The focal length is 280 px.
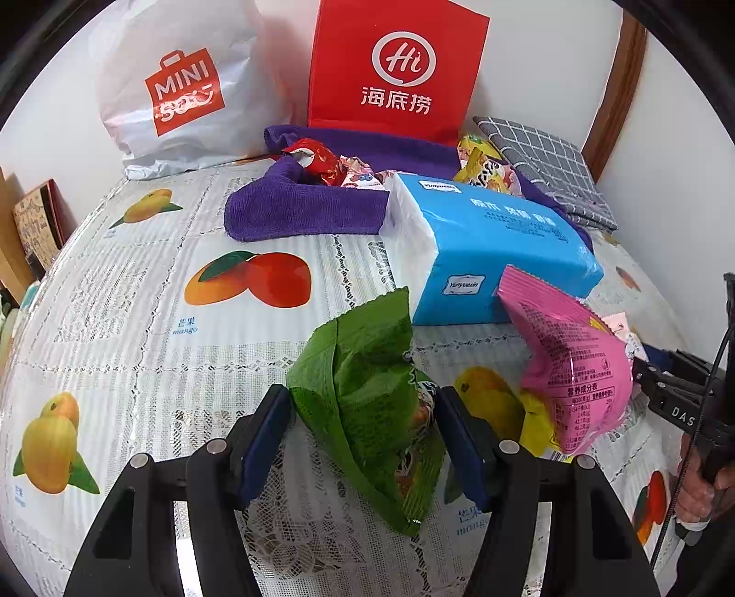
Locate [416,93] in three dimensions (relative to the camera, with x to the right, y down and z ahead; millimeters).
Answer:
(73, -301, 284)

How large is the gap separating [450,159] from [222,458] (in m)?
0.43

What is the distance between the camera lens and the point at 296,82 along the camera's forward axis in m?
0.32

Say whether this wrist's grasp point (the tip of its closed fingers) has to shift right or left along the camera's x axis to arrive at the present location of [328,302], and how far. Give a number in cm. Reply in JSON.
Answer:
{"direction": "left", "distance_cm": 1.9}

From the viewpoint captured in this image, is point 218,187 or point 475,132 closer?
point 218,187

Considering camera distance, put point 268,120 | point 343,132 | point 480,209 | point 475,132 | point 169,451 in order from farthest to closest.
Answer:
1. point 475,132
2. point 343,132
3. point 268,120
4. point 480,209
5. point 169,451

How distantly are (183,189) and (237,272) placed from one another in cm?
17.1

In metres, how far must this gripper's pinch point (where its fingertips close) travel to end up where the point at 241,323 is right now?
0.07

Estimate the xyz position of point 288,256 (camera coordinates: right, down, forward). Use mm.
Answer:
(-50, -43, 185)

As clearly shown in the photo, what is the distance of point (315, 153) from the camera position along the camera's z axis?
23.2 cm

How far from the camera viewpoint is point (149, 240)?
180 mm

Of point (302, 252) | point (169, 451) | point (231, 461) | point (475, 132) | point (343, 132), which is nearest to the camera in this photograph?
point (231, 461)

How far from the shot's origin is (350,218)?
0.657ft

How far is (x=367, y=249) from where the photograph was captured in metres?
0.20

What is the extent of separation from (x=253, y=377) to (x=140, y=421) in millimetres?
66

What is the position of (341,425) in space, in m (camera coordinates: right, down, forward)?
(-0.007, 0.037, 0.093)

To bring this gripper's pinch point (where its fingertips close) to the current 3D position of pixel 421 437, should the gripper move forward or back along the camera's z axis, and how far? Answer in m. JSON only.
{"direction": "back", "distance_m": 0.028}

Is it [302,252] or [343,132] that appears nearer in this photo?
[302,252]

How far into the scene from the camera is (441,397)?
0.10 metres

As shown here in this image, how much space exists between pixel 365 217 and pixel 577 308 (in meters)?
0.15

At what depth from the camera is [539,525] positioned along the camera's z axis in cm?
8.9

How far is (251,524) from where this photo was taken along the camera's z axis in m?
0.08

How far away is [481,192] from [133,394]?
244 mm

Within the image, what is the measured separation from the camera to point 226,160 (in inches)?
11.42

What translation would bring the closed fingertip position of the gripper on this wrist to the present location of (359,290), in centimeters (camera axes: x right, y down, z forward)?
(-0.1, -5.2, 4.4)

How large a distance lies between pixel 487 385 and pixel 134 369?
19.5cm
